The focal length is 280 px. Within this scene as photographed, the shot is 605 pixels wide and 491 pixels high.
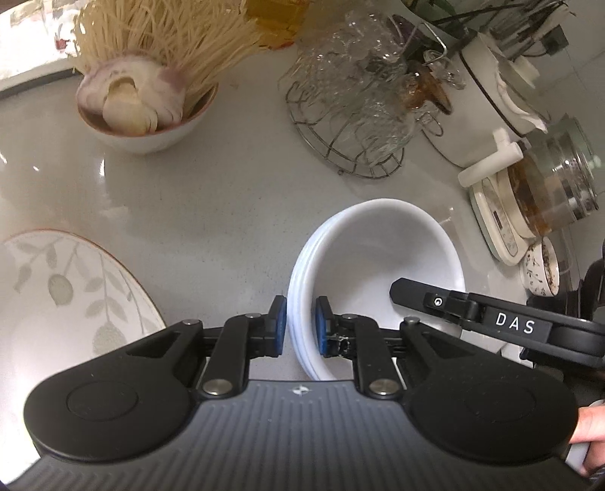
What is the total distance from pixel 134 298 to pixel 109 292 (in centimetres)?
2.4

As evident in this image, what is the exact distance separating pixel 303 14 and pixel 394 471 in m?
0.431

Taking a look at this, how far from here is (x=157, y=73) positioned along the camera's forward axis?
5.47 inches

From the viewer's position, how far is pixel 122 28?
135mm

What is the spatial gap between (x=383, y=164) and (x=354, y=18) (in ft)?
0.617

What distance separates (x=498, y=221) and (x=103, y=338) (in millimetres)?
512

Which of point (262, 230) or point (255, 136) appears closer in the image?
point (262, 230)

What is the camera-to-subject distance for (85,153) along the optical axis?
0.195m

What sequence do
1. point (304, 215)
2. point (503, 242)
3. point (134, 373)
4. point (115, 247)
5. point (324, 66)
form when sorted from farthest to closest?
point (503, 242) → point (304, 215) → point (324, 66) → point (115, 247) → point (134, 373)

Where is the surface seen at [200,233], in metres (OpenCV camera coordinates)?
(-0.085, -0.003, 0.224)

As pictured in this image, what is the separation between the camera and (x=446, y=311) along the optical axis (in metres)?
0.152

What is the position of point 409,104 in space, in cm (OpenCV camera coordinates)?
(9.5, -11.9, 22.2)

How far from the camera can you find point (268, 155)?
27.5cm

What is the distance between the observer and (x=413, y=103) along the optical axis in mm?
220

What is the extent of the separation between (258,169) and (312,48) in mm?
130

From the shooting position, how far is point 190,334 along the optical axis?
84 millimetres

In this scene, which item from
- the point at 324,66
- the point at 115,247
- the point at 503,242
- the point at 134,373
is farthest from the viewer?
the point at 503,242

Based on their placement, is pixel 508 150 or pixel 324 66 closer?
pixel 324 66

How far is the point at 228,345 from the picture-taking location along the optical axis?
0.080 metres

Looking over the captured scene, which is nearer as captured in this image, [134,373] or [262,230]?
[134,373]

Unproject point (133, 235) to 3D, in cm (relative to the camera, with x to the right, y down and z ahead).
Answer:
(-13.6, -0.1, 20.0)

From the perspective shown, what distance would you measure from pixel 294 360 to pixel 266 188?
0.157 m

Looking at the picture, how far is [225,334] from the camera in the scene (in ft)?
0.289
